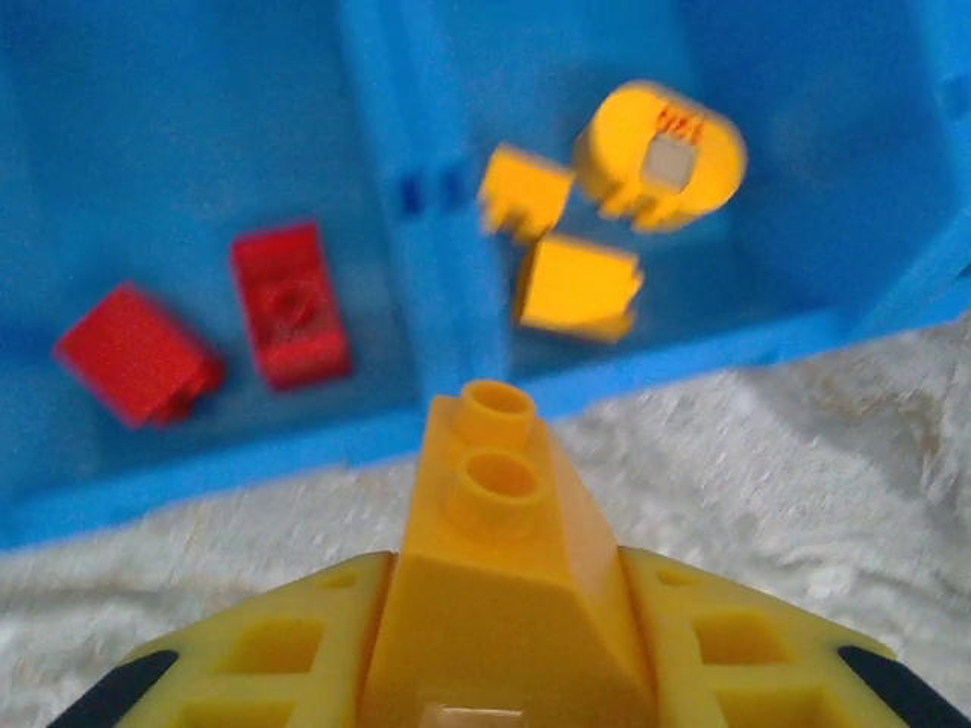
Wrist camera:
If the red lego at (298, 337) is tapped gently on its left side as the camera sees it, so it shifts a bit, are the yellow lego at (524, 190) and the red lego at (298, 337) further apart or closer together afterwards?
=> closer together
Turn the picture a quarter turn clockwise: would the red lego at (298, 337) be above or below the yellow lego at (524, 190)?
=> above
